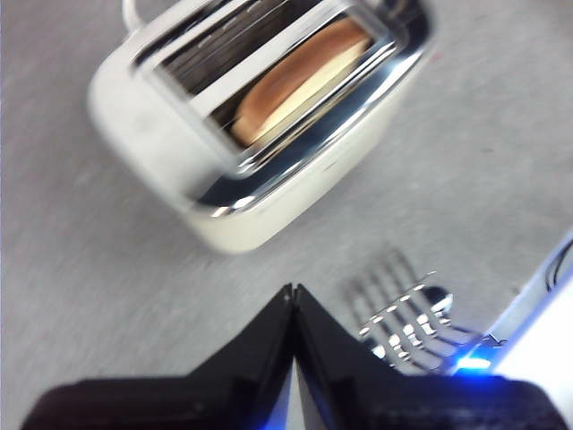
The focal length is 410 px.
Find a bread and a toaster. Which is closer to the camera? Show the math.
Bread: at (327, 57), depth ≈ 25.4 cm
Toaster: at (167, 96), depth ≈ 27.9 cm
Comparison: 25.4 < 27.9
Answer: bread
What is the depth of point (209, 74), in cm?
34.3
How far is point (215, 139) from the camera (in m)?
0.271
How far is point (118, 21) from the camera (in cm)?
50.5
